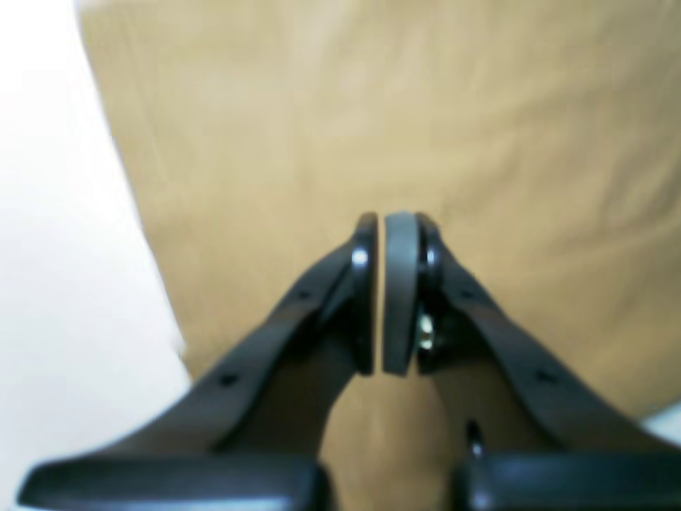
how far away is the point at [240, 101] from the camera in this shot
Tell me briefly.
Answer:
Somewhere near 21.2 cm.
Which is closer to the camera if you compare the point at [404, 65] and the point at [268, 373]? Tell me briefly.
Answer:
Going with the point at [268, 373].
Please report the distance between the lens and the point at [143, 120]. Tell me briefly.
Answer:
Close to 21.4 cm.
